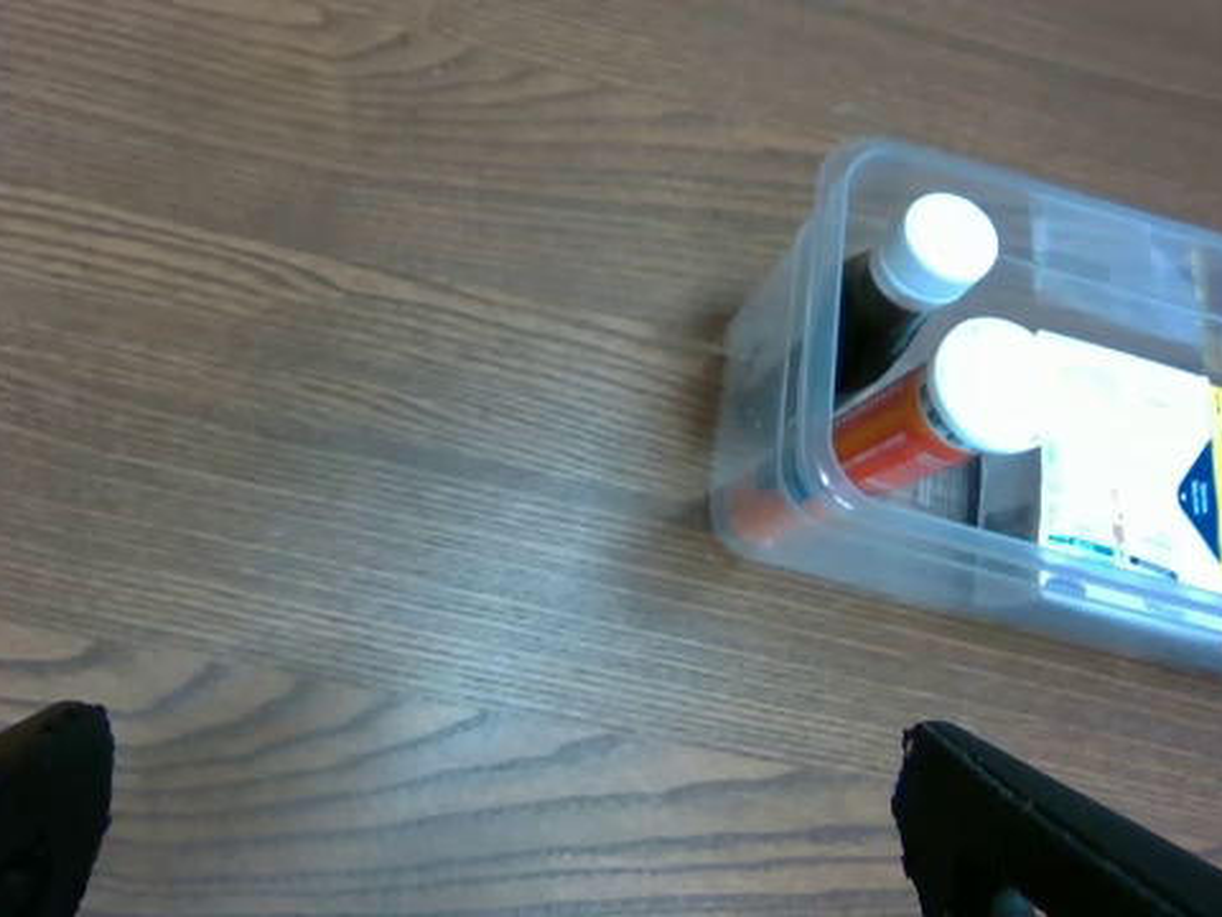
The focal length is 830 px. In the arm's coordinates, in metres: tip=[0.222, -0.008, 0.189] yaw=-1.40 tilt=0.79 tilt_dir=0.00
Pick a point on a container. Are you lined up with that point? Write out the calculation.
Container: at (1118, 278)
Going straight down, the gripper lands at: (395, 736)
Gap right in the image ≈ 0.251 m
Gap up in the image ≈ 0.163 m
Image right, in the arm's axes = (cos(yaw), sin(yaw)) = (cos(-1.40), sin(-1.40)) = (0.170, -0.985)
Image up, in the arm's axes = (-sin(yaw), cos(yaw)) = (0.985, 0.170)
Move = gap right × image right + gap up × image up = 0.251 × (0.170, -0.985) + 0.163 × (0.985, 0.170) = (0.203, -0.220) m
Target = tip + move = (0.222, -0.008) + (0.203, -0.220) = (0.425, -0.228) m
Length of the move = √(0.203² + (-0.220)²) = 0.299 m
Lined up (within 0.02 m)? 0.299 ≥ 0.02, so no
